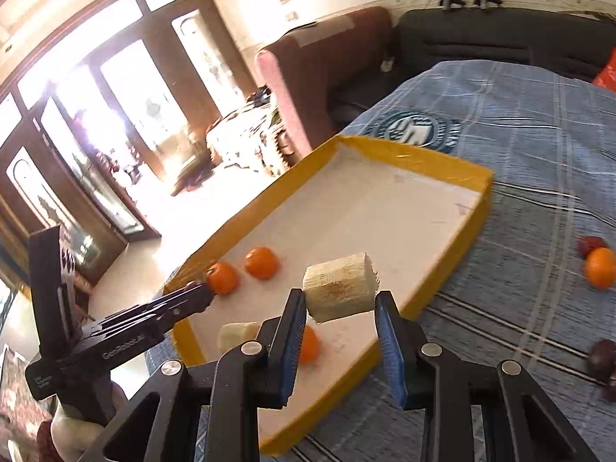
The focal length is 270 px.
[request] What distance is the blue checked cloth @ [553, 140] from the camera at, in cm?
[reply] 26.5
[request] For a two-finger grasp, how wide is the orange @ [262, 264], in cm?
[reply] 3.4
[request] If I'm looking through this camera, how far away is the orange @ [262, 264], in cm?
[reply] 26.7
